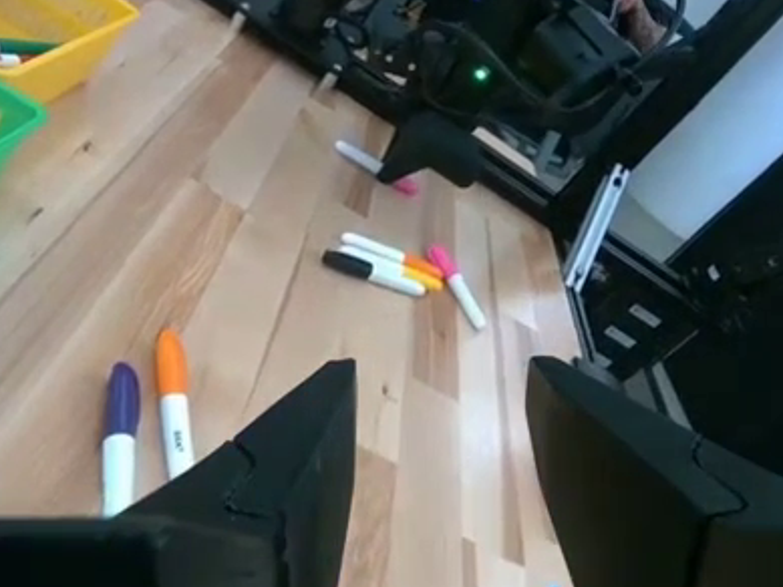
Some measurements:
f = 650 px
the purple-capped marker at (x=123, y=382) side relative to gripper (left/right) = Left.
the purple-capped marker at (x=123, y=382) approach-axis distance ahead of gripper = 15.2 cm.
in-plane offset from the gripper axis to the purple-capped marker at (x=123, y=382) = Left 12.5 cm and down 8.4 cm.
